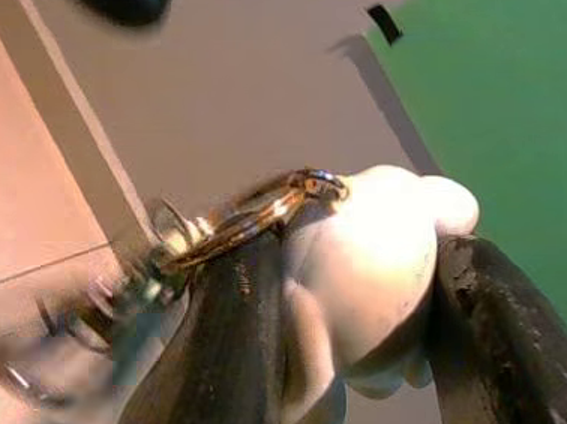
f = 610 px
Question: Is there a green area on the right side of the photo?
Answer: Yes, a green area fills much of the right side.

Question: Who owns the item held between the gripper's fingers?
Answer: The photo can't tell us who owns it.

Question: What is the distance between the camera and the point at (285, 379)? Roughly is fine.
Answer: 3 inches.

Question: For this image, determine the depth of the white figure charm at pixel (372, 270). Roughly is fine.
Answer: 3 inches.

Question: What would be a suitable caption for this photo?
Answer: A gripper's dark fingers hold a rounded white charm with a shiny metal clasp.

